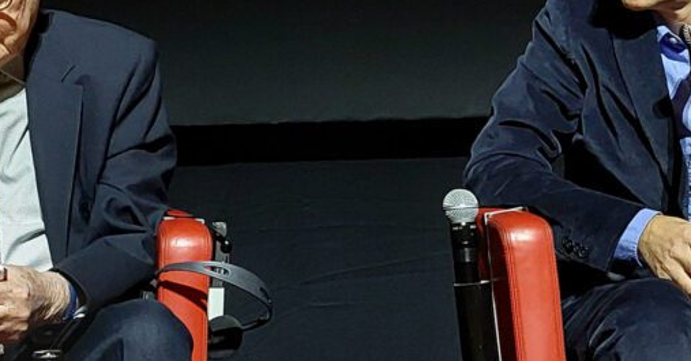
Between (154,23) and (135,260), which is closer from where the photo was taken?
(135,260)

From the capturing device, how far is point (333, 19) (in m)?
3.51

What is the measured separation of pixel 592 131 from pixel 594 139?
0.05 ft

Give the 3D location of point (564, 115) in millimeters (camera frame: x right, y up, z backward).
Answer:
(363, 108, -2795)

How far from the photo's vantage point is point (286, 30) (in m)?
3.49

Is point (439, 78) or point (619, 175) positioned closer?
point (619, 175)

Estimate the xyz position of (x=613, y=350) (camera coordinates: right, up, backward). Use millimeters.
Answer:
(393, -249, -2481)

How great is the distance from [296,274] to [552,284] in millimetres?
1266

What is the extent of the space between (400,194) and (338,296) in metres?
0.26

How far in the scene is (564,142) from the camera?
2898 millimetres

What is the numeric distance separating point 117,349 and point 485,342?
0.62m

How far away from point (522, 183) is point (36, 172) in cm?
77

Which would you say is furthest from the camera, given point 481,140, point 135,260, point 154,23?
point 154,23

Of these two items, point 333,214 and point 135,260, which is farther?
point 333,214

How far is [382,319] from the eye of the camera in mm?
3743

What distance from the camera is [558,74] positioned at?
9.10ft

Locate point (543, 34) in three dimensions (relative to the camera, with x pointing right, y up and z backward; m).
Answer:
(0.33, 0.24, -2.80)

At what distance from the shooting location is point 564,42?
2756 mm

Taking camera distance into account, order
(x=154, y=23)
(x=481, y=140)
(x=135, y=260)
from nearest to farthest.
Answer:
(x=135, y=260) → (x=481, y=140) → (x=154, y=23)

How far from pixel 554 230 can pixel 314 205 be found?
114cm

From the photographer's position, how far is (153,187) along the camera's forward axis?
8.26 feet

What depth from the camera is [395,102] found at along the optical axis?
3.53 m

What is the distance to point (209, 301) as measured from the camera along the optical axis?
253 cm
